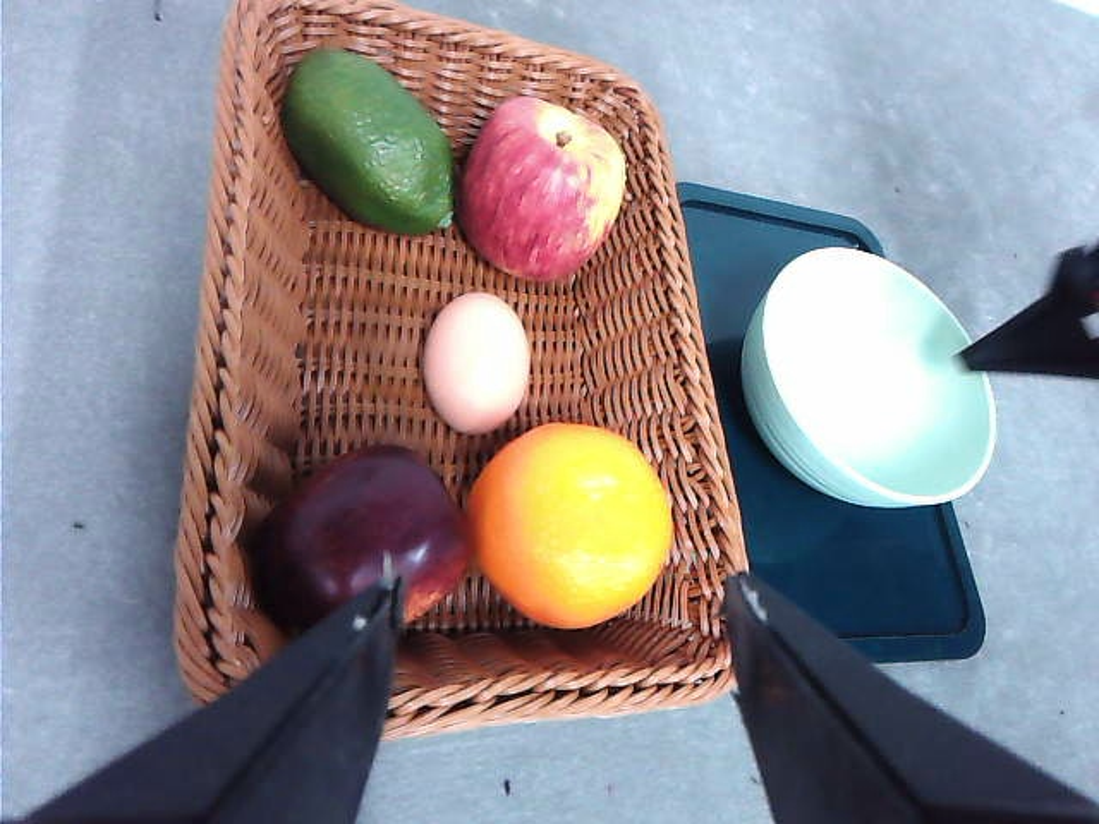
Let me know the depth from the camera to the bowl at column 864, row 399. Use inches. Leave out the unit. 17.3
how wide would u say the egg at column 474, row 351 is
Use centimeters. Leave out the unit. 4.3
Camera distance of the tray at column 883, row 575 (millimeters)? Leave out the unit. 409
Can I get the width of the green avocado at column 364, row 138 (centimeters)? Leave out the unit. 5.5
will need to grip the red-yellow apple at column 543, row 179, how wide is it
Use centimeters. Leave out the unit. 6.7
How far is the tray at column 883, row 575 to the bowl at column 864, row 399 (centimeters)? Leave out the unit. 9.7
